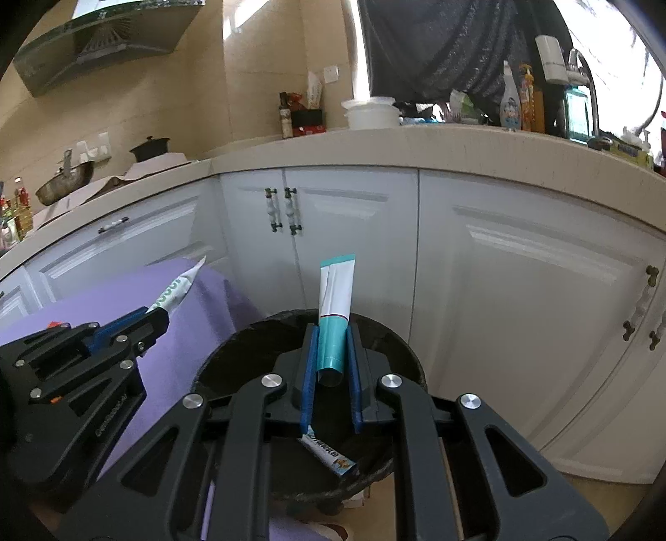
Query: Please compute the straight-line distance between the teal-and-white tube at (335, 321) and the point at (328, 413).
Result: 292 mm
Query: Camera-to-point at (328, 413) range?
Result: 343 mm
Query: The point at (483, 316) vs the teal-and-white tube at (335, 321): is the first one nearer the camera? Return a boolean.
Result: false
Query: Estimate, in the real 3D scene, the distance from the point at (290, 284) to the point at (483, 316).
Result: 529 mm
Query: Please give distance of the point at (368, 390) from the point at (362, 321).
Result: 274 mm
